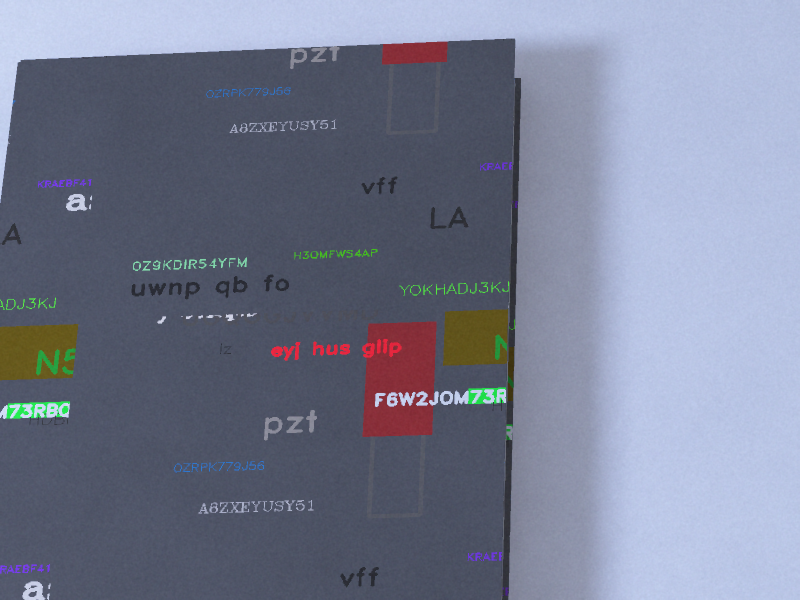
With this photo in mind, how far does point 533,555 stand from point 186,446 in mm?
93

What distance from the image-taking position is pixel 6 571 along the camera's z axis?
900mm

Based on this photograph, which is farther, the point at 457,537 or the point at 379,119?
the point at 379,119

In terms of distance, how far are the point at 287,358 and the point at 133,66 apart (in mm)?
110

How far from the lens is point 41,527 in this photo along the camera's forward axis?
90.6 centimetres

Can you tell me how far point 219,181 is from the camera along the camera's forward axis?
0.962 meters

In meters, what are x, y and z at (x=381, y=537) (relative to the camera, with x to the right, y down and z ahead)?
(-0.005, 0.059, 0.893)

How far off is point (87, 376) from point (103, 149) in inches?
2.90

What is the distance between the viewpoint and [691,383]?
930mm

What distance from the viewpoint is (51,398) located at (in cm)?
92.8

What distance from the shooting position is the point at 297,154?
3.162 feet

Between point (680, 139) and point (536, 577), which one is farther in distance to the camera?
point (680, 139)

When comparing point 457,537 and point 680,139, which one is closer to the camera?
point 457,537

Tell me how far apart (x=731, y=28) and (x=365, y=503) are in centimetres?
18.8

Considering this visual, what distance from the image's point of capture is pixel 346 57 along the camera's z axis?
0.981 m

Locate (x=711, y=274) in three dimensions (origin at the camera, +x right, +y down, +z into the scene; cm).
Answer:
(8.2, -0.7, 94.9)

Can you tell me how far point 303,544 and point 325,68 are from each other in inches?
5.93

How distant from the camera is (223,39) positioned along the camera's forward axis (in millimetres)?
1014

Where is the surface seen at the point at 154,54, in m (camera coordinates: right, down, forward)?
(-0.068, -0.068, 0.989)

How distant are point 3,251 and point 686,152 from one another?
0.186 meters

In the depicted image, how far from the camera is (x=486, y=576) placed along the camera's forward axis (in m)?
0.883
